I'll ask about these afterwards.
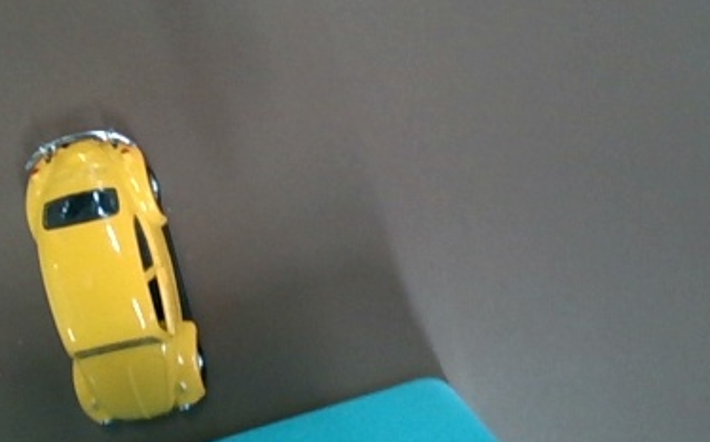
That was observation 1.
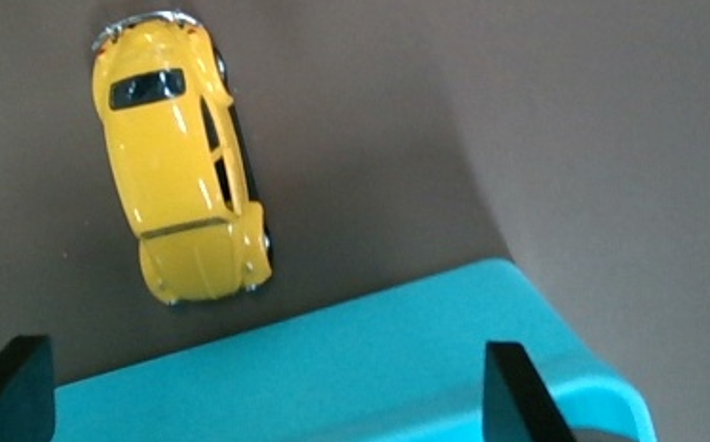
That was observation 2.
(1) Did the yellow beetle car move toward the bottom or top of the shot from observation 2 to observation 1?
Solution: Bottom.
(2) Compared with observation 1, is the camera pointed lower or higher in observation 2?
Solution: Lower.
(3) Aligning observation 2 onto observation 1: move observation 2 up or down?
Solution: Down.
